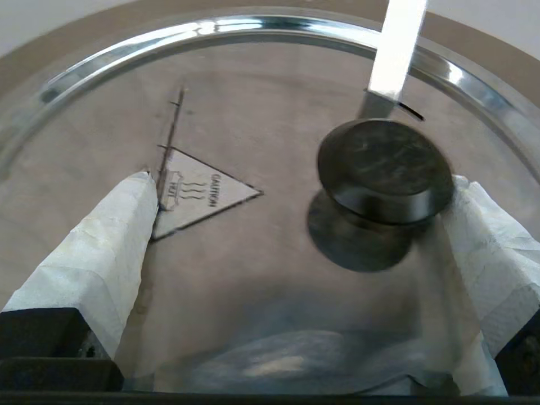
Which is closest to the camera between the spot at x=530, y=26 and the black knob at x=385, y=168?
the black knob at x=385, y=168

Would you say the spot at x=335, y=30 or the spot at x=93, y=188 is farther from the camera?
the spot at x=335, y=30

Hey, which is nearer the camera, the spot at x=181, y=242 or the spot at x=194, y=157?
the spot at x=181, y=242

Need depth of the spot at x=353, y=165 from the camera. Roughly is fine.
116 mm

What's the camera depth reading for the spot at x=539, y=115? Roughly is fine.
161 mm

